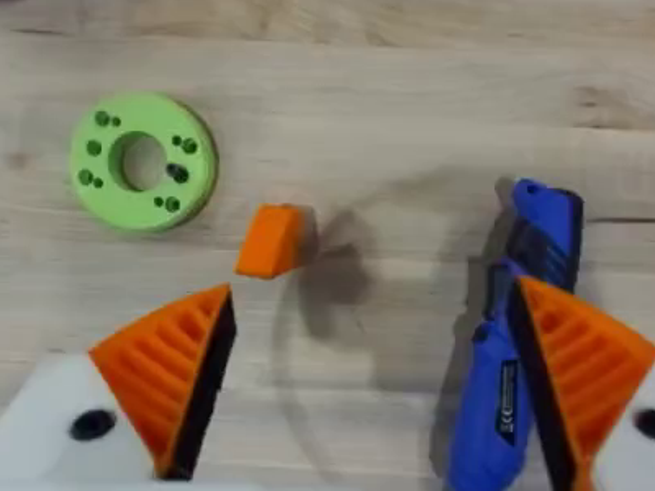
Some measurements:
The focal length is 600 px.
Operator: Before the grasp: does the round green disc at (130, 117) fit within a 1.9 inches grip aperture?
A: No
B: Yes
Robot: A: No
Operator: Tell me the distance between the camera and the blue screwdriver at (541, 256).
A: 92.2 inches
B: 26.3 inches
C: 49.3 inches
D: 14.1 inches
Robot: D: 14.1 inches
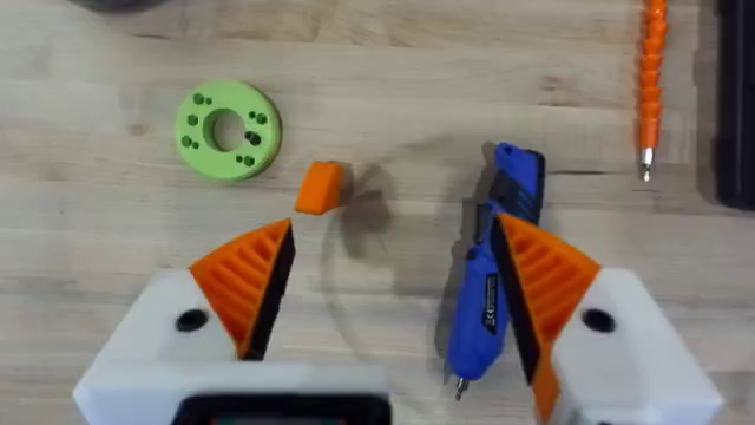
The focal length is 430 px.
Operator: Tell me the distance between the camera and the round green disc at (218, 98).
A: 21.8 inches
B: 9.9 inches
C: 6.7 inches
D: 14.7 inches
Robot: D: 14.7 inches
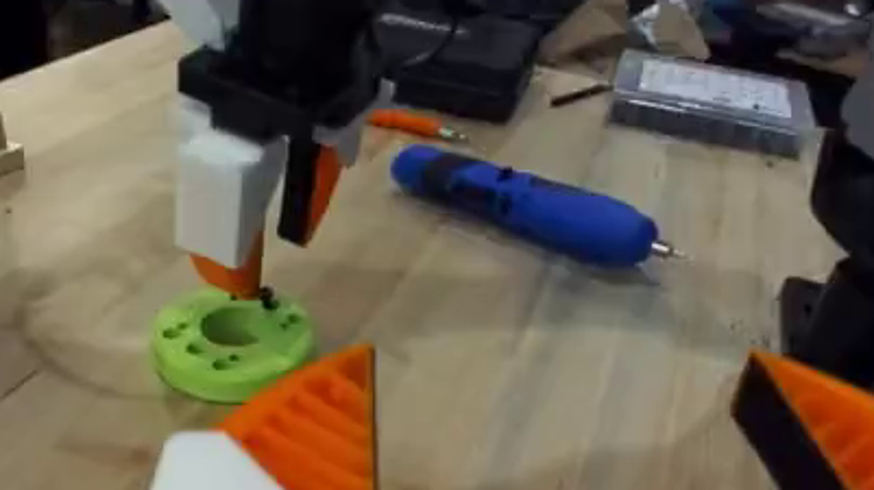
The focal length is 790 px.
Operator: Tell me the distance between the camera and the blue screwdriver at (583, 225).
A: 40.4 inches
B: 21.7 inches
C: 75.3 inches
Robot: B: 21.7 inches
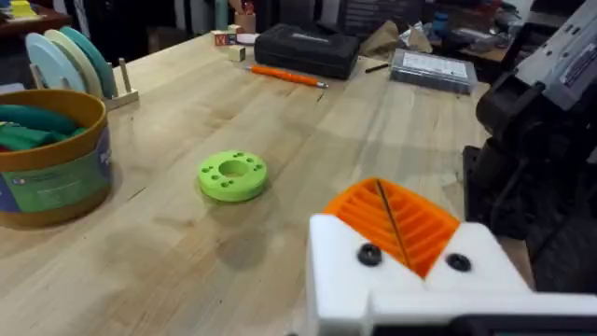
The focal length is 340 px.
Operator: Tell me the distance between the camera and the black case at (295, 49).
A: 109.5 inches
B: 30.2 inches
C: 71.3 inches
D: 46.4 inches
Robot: B: 30.2 inches
